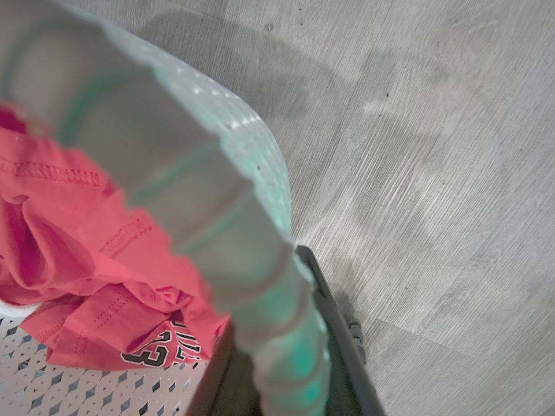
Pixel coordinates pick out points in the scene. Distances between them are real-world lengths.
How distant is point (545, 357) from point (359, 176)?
1.438 feet

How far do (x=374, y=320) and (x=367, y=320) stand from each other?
0.039 ft

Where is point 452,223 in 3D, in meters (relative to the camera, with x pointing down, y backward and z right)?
(0.022, -0.399, 0.248)

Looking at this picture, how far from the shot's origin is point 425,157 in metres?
0.375

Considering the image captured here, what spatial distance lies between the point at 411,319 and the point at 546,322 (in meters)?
0.207

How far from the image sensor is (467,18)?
0.319 m

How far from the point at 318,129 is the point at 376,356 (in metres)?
0.393

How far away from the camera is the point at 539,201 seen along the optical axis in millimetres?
367

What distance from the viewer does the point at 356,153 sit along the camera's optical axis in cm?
38.9

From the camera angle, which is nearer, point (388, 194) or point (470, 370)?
point (388, 194)

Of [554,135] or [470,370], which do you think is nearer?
[554,135]

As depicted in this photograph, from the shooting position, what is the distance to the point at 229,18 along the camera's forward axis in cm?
36.0

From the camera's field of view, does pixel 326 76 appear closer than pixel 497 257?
Yes

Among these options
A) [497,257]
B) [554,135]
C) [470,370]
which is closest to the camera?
[554,135]

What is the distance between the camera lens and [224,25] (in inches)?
14.33

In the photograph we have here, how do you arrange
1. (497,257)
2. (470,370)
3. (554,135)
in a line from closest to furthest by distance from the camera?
(554,135) < (497,257) < (470,370)

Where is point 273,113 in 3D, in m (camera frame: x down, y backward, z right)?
(-0.130, -0.390, -0.005)

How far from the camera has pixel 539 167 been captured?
354mm

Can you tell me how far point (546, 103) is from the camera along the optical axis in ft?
1.084

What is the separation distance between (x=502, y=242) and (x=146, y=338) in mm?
458

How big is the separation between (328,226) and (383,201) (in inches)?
3.35

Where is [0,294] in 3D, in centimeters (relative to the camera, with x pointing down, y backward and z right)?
(5.1, -16.3, -16.2)

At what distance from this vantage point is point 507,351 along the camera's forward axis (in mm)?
450
